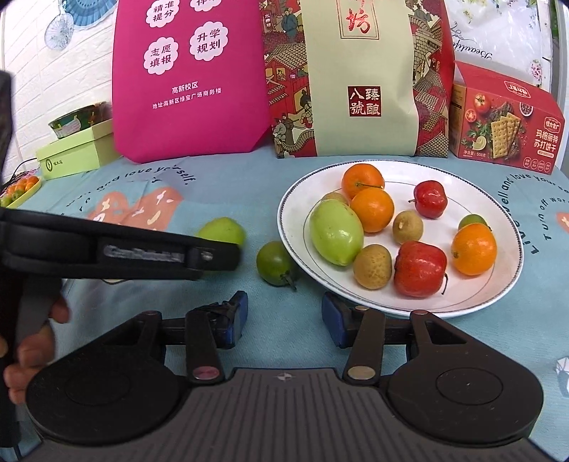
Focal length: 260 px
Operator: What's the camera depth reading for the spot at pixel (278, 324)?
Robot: 6.0 inches.
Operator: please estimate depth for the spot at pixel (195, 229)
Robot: 9.1 inches.
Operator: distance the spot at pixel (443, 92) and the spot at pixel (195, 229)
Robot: 14.4 inches.
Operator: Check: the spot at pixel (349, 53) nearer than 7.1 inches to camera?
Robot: No.
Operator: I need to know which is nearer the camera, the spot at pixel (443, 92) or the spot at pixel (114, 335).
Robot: The spot at pixel (114, 335).
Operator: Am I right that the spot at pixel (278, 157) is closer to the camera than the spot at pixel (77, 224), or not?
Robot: No.
